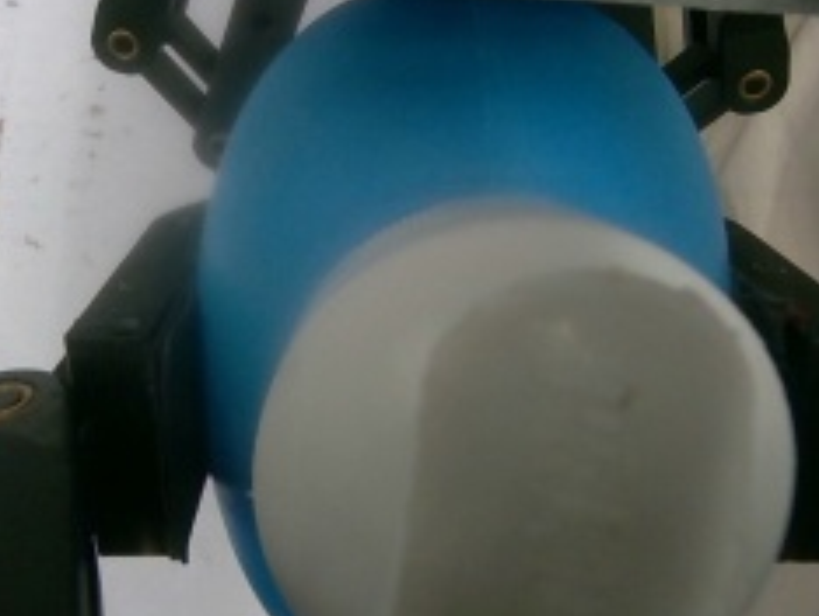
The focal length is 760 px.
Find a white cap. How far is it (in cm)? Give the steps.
Position in the image: (526, 439)
Endpoints: (264, 413), (785, 413)
Size in pixels = 785 - 264 = 521 px
True size ≈ 4.1 cm
Distance = focal length * true size / size in pixels = 760 * 4.1 / 521 = 6.0 cm
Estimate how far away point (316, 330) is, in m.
0.061
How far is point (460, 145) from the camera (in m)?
0.075
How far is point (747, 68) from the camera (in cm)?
13.2
